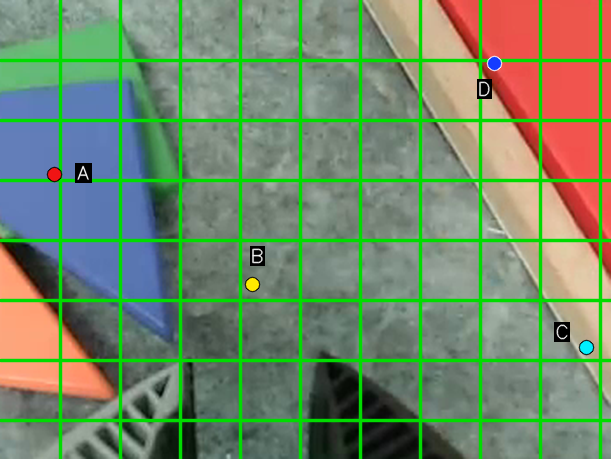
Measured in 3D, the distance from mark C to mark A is 99 mm.
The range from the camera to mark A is 131 mm.
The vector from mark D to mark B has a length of 63 mm.
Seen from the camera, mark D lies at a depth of 155 mm.
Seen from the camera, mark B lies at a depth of 144 mm.
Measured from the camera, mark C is 145 mm away.
